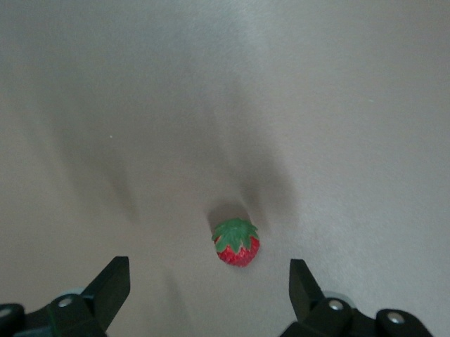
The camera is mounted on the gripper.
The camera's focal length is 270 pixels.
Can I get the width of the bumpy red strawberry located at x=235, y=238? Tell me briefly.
The bumpy red strawberry located at x=235, y=238 is approximately 31 mm in width.
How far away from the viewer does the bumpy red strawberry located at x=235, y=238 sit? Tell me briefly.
Looking through the camera, the bumpy red strawberry located at x=235, y=238 is about 178 mm away.
